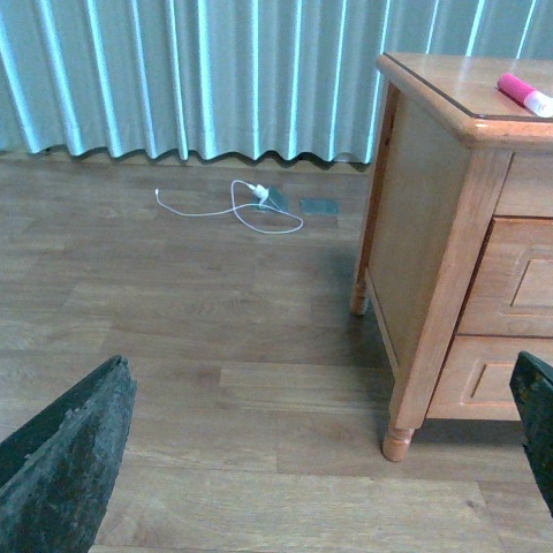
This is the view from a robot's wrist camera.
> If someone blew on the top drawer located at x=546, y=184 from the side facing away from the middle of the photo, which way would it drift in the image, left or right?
left
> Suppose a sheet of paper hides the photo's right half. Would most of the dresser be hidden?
yes
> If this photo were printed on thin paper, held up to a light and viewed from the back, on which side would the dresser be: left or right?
left
